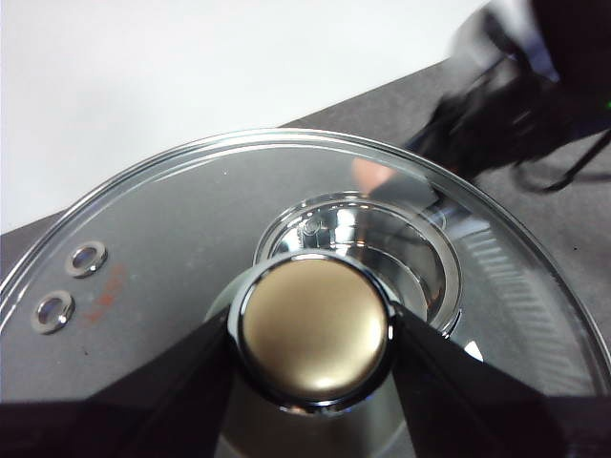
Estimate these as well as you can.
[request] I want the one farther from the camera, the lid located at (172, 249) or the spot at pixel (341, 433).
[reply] lid located at (172, 249)
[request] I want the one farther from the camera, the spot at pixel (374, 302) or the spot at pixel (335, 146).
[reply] spot at pixel (335, 146)
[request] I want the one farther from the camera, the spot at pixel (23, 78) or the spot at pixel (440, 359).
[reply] spot at pixel (23, 78)
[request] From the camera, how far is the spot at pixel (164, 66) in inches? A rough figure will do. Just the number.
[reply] 28
